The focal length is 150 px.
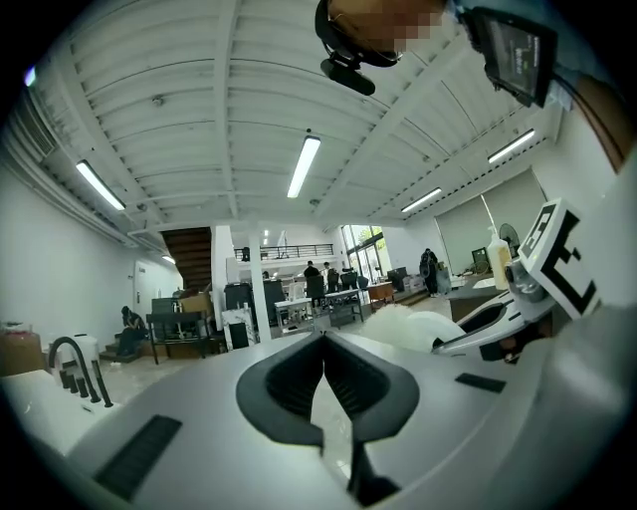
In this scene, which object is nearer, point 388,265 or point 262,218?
point 262,218

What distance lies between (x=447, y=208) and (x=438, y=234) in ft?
2.993

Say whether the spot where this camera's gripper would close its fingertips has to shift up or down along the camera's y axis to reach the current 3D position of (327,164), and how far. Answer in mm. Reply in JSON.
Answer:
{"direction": "up", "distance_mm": 1621}

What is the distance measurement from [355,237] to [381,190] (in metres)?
2.589

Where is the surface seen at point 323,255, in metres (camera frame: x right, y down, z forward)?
(0.152, -0.038, 5.784)

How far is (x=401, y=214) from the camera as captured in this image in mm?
4751

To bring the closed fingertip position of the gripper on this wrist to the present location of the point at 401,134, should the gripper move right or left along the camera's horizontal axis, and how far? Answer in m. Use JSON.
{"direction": "right", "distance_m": 1.238}

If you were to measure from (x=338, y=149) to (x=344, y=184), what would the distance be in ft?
2.353

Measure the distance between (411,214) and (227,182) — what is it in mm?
5662

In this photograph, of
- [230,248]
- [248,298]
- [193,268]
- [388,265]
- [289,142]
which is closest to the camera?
[289,142]

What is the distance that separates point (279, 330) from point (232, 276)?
2.170 m

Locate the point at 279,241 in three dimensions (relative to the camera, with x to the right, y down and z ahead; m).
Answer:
(-1.610, -0.589, 5.748)

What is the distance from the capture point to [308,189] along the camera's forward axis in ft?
9.583

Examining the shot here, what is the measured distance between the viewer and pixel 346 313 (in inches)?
147.46

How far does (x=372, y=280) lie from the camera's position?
561.1 cm

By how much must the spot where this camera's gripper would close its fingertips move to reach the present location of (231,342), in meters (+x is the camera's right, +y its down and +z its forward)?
(-1.480, 1.372, 1.961)

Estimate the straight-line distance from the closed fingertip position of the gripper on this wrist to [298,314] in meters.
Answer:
3.483

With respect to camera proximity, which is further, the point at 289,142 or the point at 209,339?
the point at 209,339

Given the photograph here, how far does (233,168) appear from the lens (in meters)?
1.977

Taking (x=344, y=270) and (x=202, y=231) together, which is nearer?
(x=202, y=231)

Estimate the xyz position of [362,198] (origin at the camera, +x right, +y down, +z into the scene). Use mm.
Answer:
(1074, -1455, 3543)

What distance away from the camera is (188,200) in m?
2.311

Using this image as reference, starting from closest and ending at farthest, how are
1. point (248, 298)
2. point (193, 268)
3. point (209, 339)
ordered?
point (209, 339) → point (248, 298) → point (193, 268)

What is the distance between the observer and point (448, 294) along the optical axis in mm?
3627

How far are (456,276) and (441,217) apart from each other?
2.042 meters

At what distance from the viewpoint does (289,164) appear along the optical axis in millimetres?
2180

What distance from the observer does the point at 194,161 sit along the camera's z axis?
158.8 cm
